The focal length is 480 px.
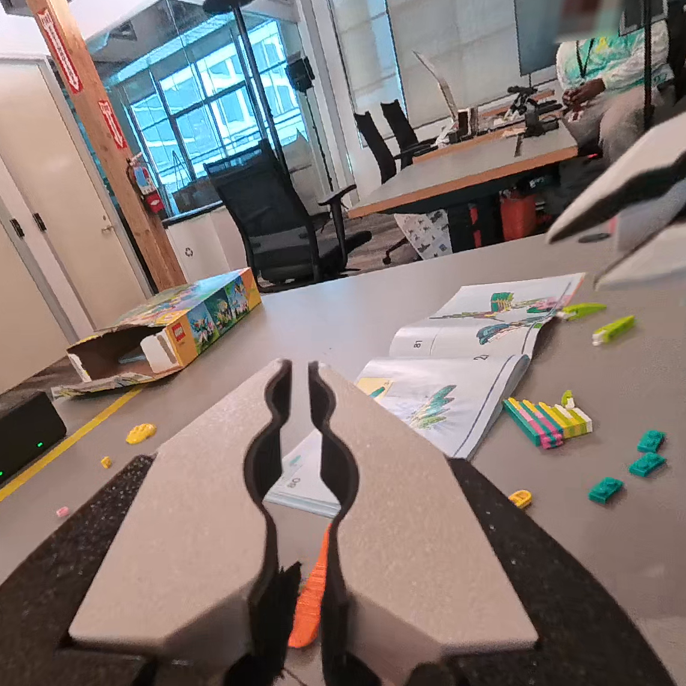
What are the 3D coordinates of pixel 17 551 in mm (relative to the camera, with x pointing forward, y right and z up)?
(324, -247, -159)

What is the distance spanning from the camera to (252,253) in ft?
8.480

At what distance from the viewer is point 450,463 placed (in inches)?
3.70

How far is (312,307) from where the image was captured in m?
0.718

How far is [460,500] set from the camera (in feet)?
0.278

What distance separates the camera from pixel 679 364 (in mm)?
332

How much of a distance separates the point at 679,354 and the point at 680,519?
6.38 inches

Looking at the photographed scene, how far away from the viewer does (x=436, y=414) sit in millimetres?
342

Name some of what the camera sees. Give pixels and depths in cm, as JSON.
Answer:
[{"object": "opened lego box", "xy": [173, 330], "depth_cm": 61.5}, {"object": "instruction booklet", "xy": [448, 386], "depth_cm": 36.4}]

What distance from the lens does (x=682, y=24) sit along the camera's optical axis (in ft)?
9.497

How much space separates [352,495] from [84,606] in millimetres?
46

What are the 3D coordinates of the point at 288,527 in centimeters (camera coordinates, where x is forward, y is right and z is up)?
(27.4, -3.4, -11.3)

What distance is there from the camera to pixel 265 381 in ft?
0.389

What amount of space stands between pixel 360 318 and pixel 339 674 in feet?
1.496

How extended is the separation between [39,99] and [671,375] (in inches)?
223.13
